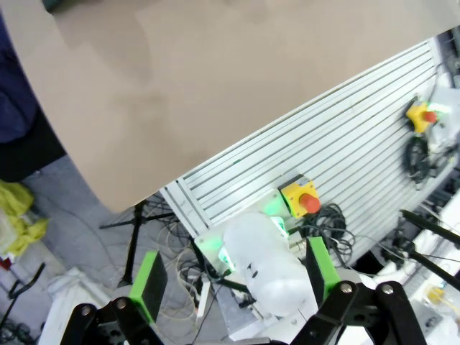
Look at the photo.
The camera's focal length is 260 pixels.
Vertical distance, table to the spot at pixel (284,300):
131 mm
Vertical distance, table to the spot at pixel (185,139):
0 mm
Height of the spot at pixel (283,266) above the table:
76 mm
